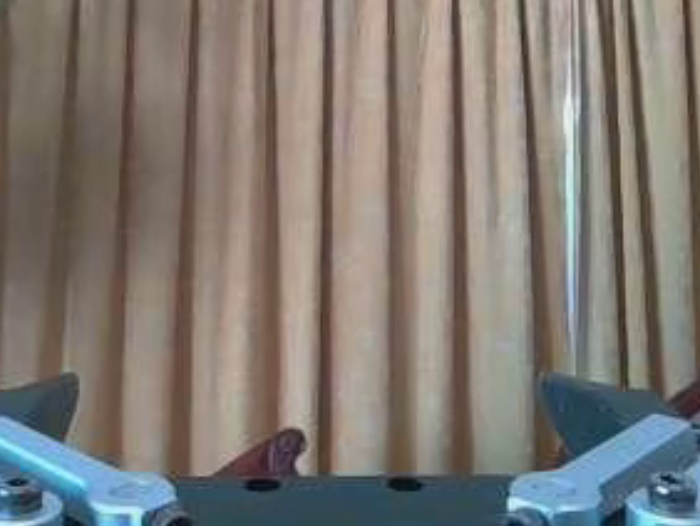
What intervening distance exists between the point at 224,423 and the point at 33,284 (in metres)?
0.605

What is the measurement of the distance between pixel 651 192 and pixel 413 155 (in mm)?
622

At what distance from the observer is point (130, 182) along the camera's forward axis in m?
2.509

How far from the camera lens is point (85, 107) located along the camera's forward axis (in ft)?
8.231

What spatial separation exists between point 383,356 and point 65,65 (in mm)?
1123

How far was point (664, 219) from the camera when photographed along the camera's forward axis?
8.510 ft

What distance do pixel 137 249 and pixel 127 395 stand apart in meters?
0.372

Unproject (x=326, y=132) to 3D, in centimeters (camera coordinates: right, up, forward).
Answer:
(-6.5, 34.3, 254.9)

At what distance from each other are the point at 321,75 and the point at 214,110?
11.63 inches

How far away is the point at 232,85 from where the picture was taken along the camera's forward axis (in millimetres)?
2539

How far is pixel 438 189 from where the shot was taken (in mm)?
2537

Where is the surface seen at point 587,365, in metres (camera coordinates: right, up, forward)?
(0.571, -0.245, 2.476)

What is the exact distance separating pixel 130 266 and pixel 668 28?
1552mm

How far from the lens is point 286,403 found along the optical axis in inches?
98.49

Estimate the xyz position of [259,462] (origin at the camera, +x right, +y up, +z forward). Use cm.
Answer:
(-18.0, -38.6, 194.3)

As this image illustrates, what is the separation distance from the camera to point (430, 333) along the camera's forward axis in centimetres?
251.7

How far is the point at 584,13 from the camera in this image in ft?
8.491

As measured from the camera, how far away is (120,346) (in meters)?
2.490
